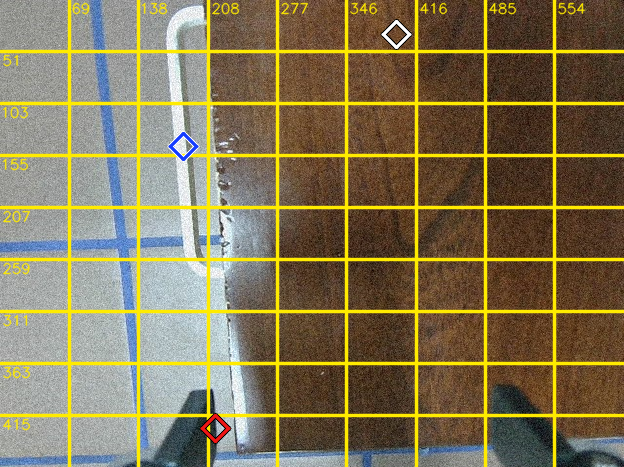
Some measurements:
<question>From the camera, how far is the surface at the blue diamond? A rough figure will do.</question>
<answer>0.28 m</answer>
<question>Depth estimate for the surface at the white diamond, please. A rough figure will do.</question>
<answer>0.21 m</answer>
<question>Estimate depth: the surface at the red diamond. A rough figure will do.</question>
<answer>0.15 m</answer>
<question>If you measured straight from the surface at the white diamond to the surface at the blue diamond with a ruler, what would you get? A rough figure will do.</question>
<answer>0.14 m</answer>
